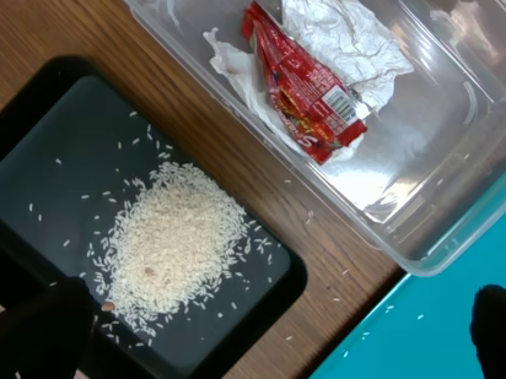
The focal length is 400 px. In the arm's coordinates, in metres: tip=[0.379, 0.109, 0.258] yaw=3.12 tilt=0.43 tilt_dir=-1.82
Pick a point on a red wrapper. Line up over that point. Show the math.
Red wrapper: at (313, 102)
Spot straight below the gripper: (252, 186)
Error right in the picture ≈ 0.046 m
Error up in the picture ≈ 0.071 m
Picture right, in the arm's axes = (cos(yaw), sin(yaw)) = (cos(3.12), sin(3.12)) = (-1.000, 0.022)
Picture up, in the arm's axes = (-sin(yaw), cos(yaw)) = (-0.022, -1.000)
Move = error right × picture right + error up × picture up = 0.046 × (-1.000, 0.022) + 0.071 × (-0.022, -1.000) = (-0.048, -0.070) m
New position = tip + move = (0.379, 0.109) + (-0.048, -0.070) = (0.331, 0.039) m
Length of the move = √((-0.048)² + (-0.070)²) = 0.085 m
Lined up already (within 0.02 m)? 0.085 ≥ 0.02, so no
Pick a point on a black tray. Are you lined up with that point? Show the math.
Black tray: at (65, 122)
Spot straight below the gripper: (252, 186)
Error right in the picture ≈ -0.160 m
Error up in the picture ≈ 0.056 m
Picture right, in the arm's axes = (cos(yaw), sin(yaw)) = (cos(3.12), sin(3.12)) = (-1.000, 0.022)
Picture up, in the arm's axes = (-sin(yaw), cos(yaw)) = (-0.022, -1.000)
Move = error right × picture right + error up × picture up = -0.160 × (-1.000, 0.022) + 0.056 × (-0.022, -1.000) = (0.159, -0.060) m
New position = tip + move = (0.379, 0.109) + (0.159, -0.060) = (0.538, 0.049) m
Length of the move = √(0.159² + (-0.060)²) = 0.170 m
Lined up (within 0.02 m)? 0.170 ≥ 0.02, so no
